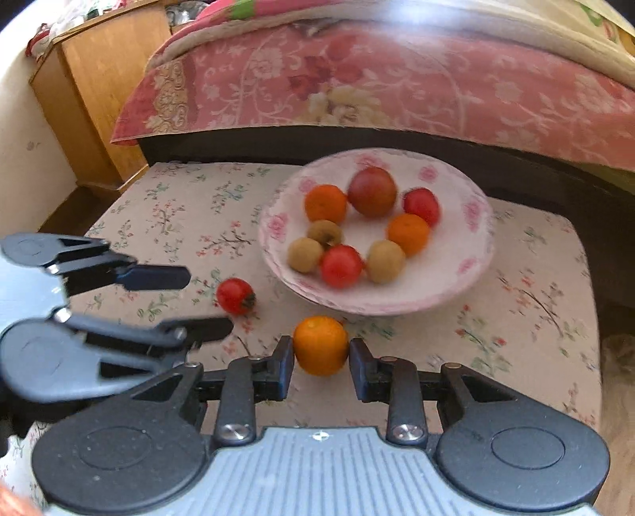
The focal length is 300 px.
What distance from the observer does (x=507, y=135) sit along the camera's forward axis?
199 millimetres

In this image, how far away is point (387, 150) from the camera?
0.868 ft

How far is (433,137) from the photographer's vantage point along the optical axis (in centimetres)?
23.8

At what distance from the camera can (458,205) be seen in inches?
8.83

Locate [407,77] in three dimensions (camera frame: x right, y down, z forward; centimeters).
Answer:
(7.8, -17.7, 21.4)

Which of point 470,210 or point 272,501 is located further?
point 470,210

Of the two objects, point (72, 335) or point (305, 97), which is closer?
point (72, 335)

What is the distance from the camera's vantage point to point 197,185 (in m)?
0.341

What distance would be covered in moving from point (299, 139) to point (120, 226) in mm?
252

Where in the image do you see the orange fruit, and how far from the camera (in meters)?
[320,345], 0.135 meters

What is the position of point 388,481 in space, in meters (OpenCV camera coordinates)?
(0.012, 0.037, 0.043)

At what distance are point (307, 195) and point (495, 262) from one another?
0.163 m

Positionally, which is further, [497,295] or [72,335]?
[497,295]

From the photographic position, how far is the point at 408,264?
212 mm

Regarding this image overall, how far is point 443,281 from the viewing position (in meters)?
0.187

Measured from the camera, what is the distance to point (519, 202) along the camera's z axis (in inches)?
9.42

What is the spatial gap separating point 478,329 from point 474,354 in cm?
1.9

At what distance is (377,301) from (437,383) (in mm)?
105
